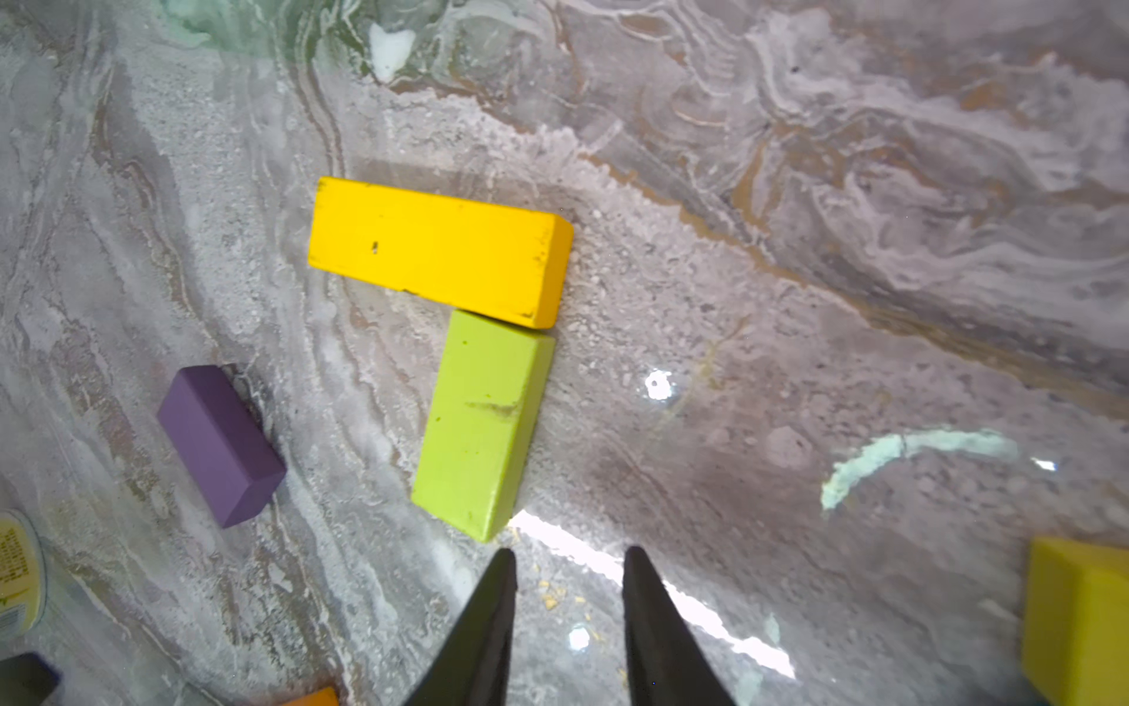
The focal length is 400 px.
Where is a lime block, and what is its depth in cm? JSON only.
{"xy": [483, 421], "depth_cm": 11.7}
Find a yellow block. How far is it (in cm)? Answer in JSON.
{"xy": [436, 250], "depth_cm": 12.0}
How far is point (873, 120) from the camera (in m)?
0.094
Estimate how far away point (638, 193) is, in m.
0.114
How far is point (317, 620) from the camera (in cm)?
16.6
